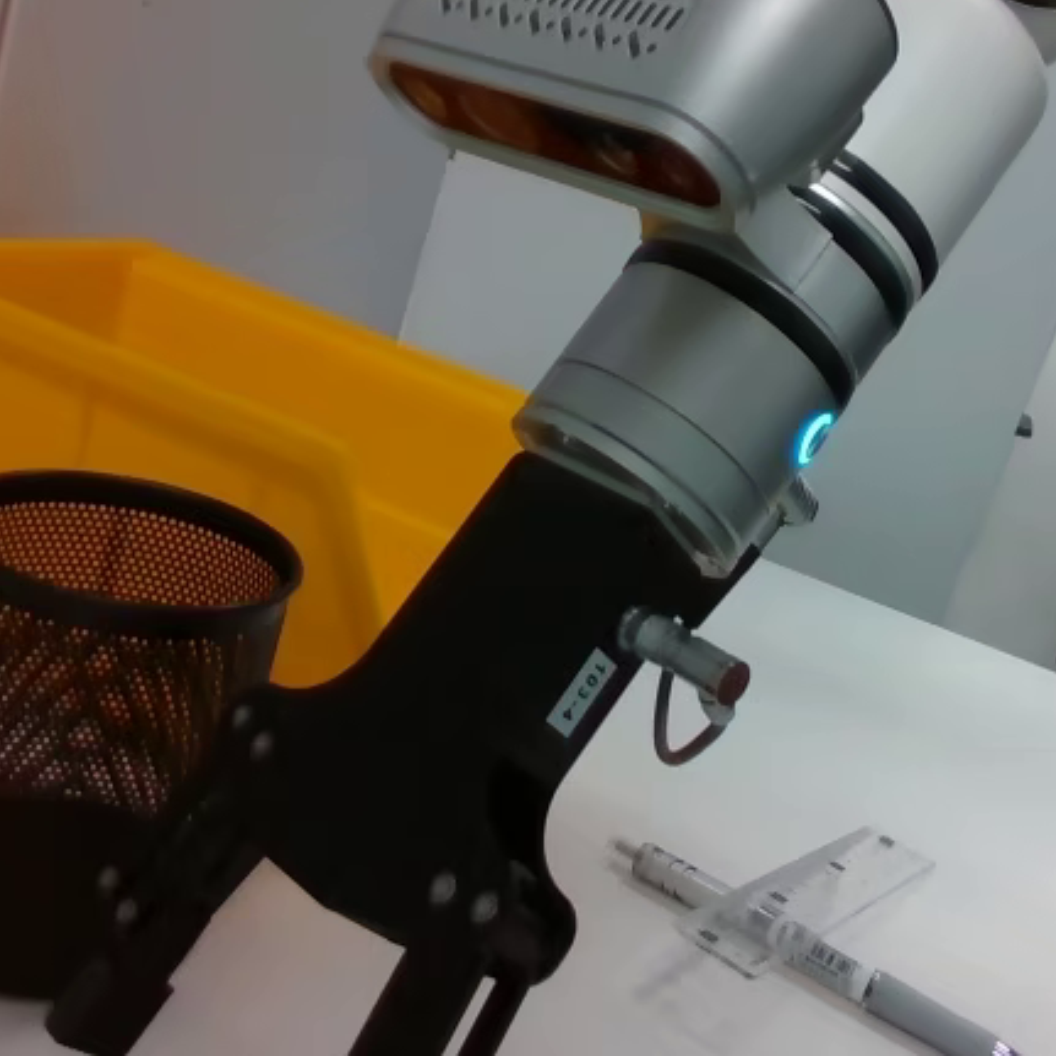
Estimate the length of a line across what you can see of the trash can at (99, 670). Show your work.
Real size ≈ 12.9 cm
Endpoints: (44, 995), (132, 481)
Size in pixels = √((132 - 44)² + (995 - 481)²) = 521 px
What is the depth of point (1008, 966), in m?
0.512
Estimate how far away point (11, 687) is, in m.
0.334
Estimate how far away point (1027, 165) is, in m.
0.924
